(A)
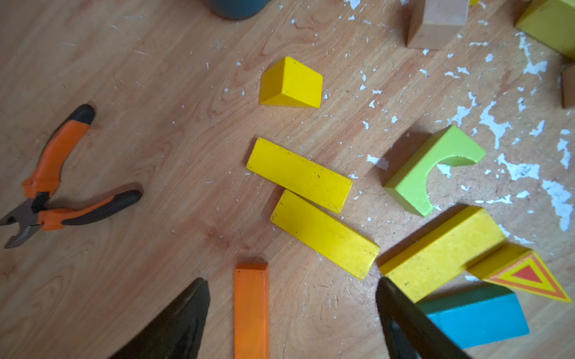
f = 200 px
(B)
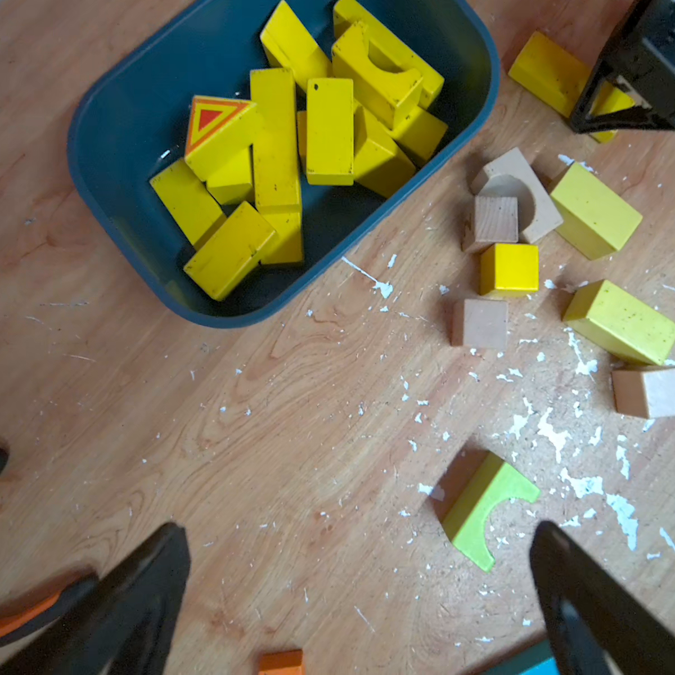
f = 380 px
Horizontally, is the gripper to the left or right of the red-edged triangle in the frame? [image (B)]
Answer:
Right
